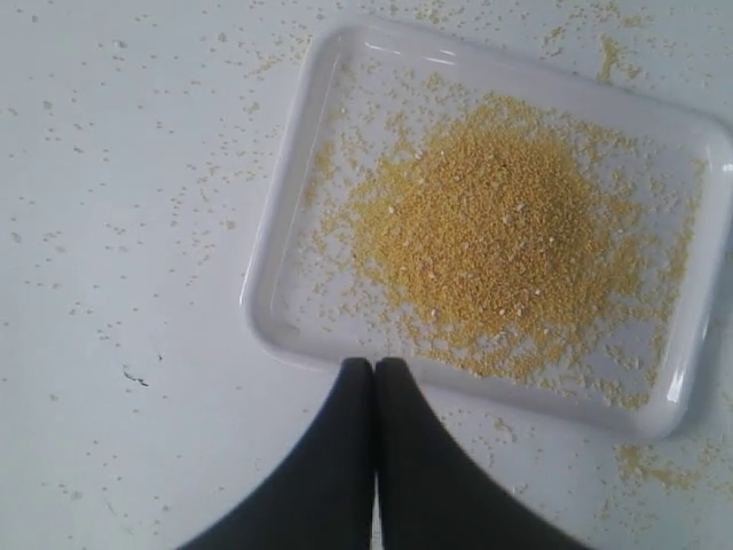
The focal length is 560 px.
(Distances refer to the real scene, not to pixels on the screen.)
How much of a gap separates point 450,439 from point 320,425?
0.067 ft

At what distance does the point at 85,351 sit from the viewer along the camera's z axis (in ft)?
0.99

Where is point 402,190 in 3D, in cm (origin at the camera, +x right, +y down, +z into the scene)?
(2.1, -3.3, 31.6)

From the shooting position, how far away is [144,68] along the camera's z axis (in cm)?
30.7

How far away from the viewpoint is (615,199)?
0.33 meters

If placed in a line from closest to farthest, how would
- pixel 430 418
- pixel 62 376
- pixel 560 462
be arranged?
pixel 430 418
pixel 62 376
pixel 560 462

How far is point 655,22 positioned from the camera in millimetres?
336

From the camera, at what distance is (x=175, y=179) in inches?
12.12

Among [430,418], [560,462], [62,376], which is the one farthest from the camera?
[560,462]

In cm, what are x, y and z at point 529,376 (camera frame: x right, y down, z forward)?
(9.5, 7.3, 32.5)

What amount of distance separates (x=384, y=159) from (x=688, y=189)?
7.15 inches

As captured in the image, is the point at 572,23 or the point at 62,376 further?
the point at 572,23

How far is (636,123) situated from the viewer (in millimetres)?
331

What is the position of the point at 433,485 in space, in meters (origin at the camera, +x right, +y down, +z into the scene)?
(0.009, 0.030, 0.072)

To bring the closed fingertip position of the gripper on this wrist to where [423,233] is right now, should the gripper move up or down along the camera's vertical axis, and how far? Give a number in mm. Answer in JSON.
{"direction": "up", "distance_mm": 41}

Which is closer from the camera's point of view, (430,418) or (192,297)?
(430,418)

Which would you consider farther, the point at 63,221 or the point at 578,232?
the point at 578,232

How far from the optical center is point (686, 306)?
333mm

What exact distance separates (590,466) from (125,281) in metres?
0.28

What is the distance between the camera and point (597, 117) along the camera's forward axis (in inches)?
12.92

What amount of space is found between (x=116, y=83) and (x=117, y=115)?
0.68 inches

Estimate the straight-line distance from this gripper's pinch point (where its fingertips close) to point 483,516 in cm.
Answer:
5.6

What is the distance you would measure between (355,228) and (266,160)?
6.2 cm

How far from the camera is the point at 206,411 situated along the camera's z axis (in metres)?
0.31

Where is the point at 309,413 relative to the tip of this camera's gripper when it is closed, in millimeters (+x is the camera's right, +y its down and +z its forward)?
(-32, 59, 195)

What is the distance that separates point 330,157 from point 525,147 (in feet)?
0.36

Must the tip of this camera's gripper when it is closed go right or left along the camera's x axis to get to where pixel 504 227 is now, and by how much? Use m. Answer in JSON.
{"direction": "right", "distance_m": 0.077}
